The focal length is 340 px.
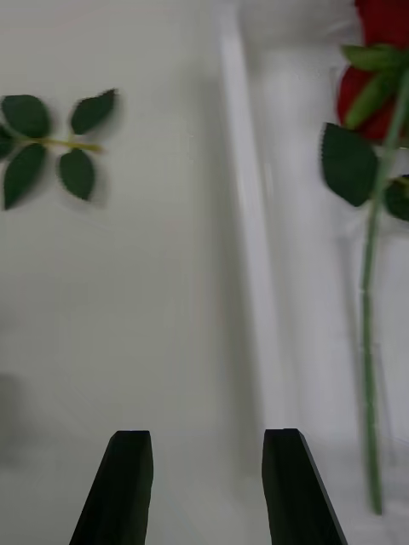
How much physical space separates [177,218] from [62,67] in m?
0.160

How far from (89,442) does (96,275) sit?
124mm

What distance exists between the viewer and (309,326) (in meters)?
0.210

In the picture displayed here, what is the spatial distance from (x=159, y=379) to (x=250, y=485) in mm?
92

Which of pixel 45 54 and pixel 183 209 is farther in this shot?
pixel 45 54

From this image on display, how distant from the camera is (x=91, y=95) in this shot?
0.261 metres

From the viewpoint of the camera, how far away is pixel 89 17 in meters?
0.265

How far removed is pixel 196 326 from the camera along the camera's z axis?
23.4 centimetres

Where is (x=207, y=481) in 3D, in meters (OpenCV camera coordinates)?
(0.005, 0.142, 0.227)

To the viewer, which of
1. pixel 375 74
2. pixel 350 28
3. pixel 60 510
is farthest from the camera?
pixel 60 510

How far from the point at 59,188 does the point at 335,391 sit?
0.806 ft

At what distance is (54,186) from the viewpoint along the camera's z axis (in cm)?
26.3

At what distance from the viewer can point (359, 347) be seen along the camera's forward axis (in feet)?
0.668

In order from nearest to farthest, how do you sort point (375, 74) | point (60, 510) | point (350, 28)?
point (375, 74)
point (350, 28)
point (60, 510)

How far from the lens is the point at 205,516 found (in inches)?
8.90

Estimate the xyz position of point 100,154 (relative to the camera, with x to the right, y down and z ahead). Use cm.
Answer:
(-7.7, -9.2, 25.6)

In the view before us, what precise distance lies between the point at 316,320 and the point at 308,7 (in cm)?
19.8

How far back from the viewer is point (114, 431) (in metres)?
0.243

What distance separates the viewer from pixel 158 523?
0.232m

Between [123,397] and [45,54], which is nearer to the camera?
[123,397]

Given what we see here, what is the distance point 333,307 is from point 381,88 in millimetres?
127

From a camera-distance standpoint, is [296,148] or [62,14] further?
[62,14]

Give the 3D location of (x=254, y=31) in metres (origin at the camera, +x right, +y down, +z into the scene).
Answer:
(0.038, -0.170, 0.232)
